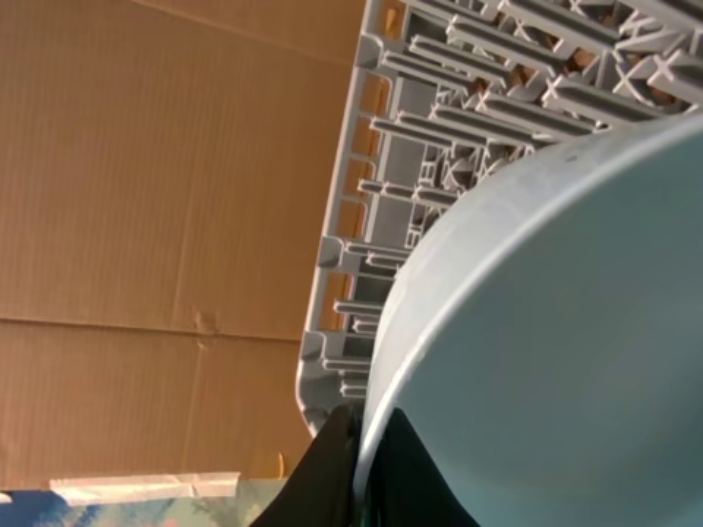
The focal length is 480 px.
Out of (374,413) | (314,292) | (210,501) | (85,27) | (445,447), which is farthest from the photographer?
(210,501)

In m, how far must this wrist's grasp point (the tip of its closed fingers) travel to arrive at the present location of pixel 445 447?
0.045

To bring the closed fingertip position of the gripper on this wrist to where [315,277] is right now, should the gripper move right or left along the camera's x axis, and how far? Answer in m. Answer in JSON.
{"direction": "left", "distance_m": 0.037}

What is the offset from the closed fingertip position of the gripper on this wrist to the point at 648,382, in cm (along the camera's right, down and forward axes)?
(8.3, 0.1, 3.8)

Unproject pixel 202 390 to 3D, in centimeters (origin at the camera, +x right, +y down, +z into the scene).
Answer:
(-19.7, 16.8, 63.8)

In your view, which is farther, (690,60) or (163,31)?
(163,31)

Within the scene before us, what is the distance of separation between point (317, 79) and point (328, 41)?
1.99 inches

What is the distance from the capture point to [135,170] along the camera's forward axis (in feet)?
1.854

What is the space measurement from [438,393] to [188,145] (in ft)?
1.762

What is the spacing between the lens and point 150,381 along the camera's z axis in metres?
0.612

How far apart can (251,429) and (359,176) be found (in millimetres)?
411

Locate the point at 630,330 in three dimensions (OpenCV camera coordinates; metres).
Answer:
(0.076, 0.018, 0.125)

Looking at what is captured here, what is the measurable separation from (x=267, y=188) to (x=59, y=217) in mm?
238

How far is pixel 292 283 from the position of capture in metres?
0.653

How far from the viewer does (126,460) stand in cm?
62.0

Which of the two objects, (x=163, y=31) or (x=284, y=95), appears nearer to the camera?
(x=163, y=31)

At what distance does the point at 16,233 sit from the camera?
1.760 ft

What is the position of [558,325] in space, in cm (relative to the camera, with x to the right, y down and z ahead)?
(5.4, 1.6, 12.1)

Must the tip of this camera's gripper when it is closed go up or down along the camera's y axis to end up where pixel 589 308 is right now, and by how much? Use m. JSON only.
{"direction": "up", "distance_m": 0.022}

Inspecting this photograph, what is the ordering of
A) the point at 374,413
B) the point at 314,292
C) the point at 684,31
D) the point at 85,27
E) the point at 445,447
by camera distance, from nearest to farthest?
the point at 374,413 → the point at 445,447 → the point at 684,31 → the point at 314,292 → the point at 85,27

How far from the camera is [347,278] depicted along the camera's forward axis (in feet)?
1.540

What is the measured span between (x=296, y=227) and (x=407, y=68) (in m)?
0.283

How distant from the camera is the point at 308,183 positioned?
636mm

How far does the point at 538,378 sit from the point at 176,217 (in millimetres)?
539

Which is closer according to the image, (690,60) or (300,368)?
(690,60)

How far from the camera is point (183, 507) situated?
0.657 m

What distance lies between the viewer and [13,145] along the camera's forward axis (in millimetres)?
522
